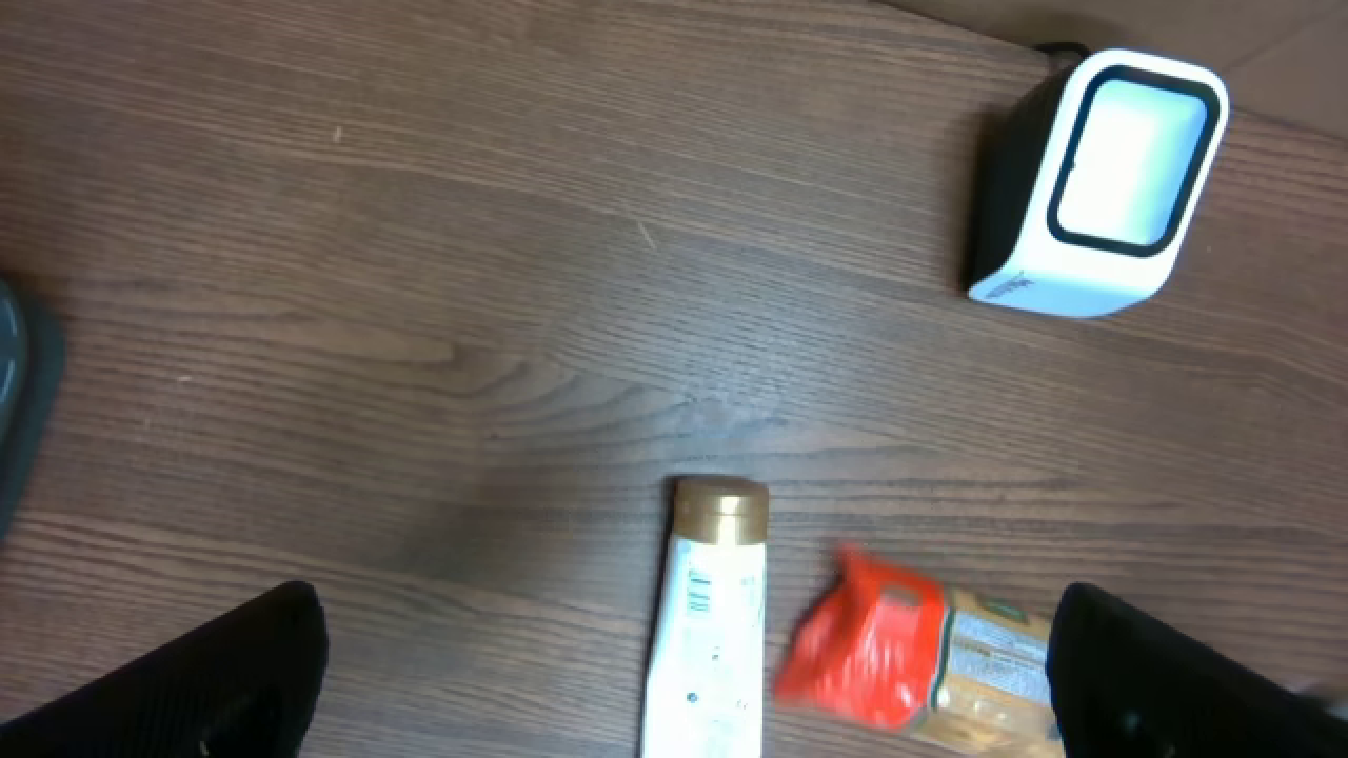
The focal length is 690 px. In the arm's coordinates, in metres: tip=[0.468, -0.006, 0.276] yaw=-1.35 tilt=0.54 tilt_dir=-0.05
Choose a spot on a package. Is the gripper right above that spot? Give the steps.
Package: pixel (919, 655)
Where the gripper would land: (594, 475)
Gap right in the image ≈ 0.168 m
Gap up in the image ≈ -0.092 m
Image right, in the arm's axes = (cos(yaw), sin(yaw)) = (cos(-1.35), sin(-1.35)) = (0.219, -0.976)
Image up, in the arm's axes = (-sin(yaw), cos(yaw)) = (0.976, 0.219)
Move = gap right × image right + gap up × image up = 0.168 × (0.219, -0.976) + (-0.092) × (0.976, 0.219) = (-0.053, -0.184) m
Goal = tip + move = (0.468, -0.006) + (-0.053, -0.184) = (0.415, -0.190) m
Distance to move = √((-0.053)² + (-0.184)²) = 0.191 m
Lined up (within 0.02 m)? 0.191 ≥ 0.02, so no
